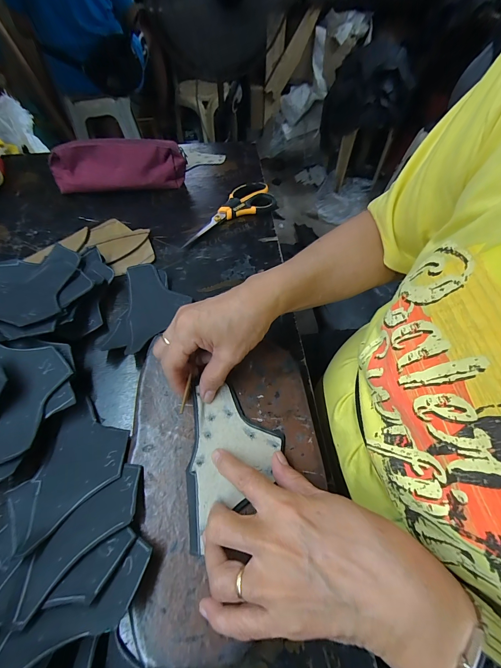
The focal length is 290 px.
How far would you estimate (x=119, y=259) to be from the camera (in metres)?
0.432

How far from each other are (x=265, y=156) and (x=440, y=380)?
6.167 feet

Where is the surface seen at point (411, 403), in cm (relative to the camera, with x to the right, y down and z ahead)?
(11.8, 5.2, 22.0)

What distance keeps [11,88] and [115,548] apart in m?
2.473

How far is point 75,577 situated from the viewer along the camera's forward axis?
197 millimetres

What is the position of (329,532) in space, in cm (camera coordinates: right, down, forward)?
(4.8, 12.1, 17.6)

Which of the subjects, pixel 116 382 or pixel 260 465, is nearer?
pixel 260 465

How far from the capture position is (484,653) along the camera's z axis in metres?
0.142

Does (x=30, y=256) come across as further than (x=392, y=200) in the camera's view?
Yes

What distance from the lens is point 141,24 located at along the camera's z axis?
4.661 ft

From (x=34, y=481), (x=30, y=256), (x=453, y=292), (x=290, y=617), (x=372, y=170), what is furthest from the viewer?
(x=372, y=170)

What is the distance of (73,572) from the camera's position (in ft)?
0.655

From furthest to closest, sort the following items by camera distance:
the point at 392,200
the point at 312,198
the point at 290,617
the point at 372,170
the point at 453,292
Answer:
the point at 372,170 > the point at 312,198 > the point at 392,200 > the point at 453,292 > the point at 290,617

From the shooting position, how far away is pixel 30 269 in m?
0.375

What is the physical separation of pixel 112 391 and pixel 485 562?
1.092ft

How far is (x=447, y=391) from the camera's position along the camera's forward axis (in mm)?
194

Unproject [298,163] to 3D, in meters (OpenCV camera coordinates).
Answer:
(0.278, -1.013, 1.764)

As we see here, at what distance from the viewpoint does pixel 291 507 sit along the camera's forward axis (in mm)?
189

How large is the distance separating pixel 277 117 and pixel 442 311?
72.54 inches

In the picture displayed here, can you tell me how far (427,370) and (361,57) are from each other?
67.01 inches

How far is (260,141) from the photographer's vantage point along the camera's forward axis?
1683 mm

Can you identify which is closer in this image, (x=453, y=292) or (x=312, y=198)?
(x=453, y=292)

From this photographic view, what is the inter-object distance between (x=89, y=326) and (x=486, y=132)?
40.6cm
